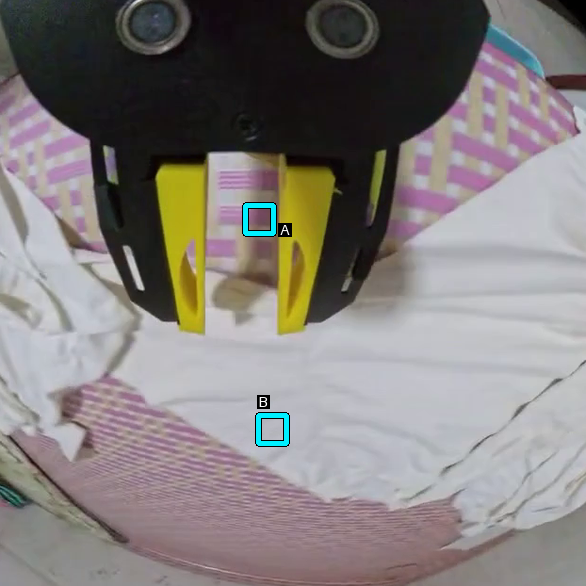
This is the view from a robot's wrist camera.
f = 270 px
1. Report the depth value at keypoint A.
21.4 centimetres.
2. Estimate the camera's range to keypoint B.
32.4 centimetres.
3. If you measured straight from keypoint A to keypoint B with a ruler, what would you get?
26.4 centimetres.
